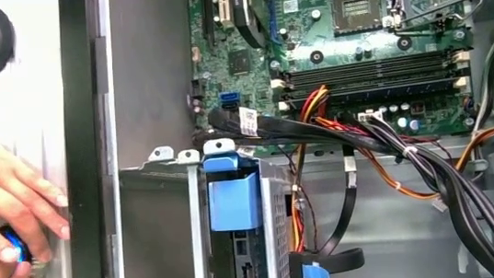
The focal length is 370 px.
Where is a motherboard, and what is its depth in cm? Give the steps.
Position in the image: (374, 30)
Edge pixels: (192, 47), (470, 47)
Span in pixels = 470 − 192 = 278 px
Physical span ≈ 24.4 cm
Distance = focal length × physical span / span in pixels = 370 × 24.4 / 278 = 32.5 cm
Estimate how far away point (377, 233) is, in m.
0.325
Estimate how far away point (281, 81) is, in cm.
31.3
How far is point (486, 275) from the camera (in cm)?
25.0
